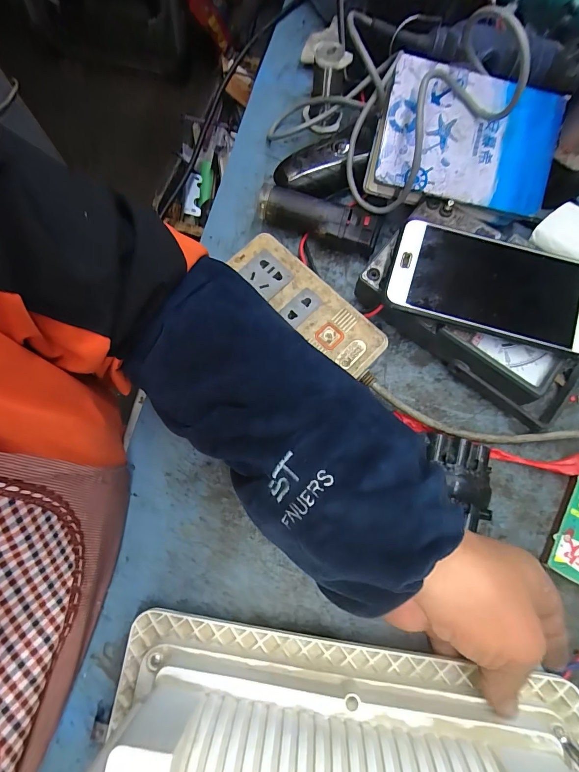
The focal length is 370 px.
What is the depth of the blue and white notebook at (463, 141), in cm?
30.2
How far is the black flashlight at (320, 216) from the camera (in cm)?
34.1
